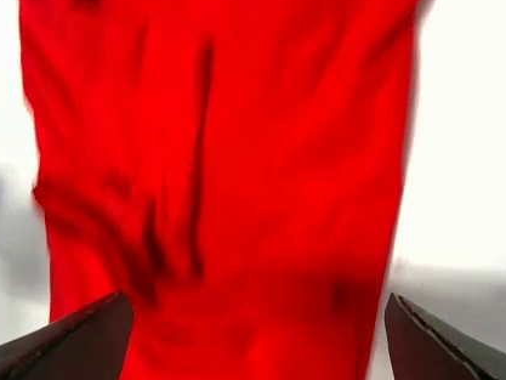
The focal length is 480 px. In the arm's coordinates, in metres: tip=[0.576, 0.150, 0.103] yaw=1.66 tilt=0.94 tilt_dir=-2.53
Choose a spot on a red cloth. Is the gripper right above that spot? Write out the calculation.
Red cloth: pixel (217, 97)
Going straight down, the gripper lands at: (365, 271)
Error right in the image ≈ -0.080 m
Error up in the image ≈ 0.083 m
Image right, in the arm's axes = (cos(yaw), sin(yaw)) = (cos(1.66), sin(1.66)) = (-0.089, 0.996)
Image up, in the arm's axes = (-sin(yaw), cos(yaw)) = (-0.996, -0.089)
Move = error right · image right + error up · image up = -0.080 · (-0.089, 0.996) + 0.083 · (-0.996, -0.089) = (-0.076, -0.087) m
Target = tip + move = (0.576, 0.150) + (-0.076, -0.087) = (0.500, 0.063) m
Length of the move = √((-0.076)² + (-0.087)²) = 0.116 m
Lined up (within 0.02 m)? 0.116 ≥ 0.02, so no
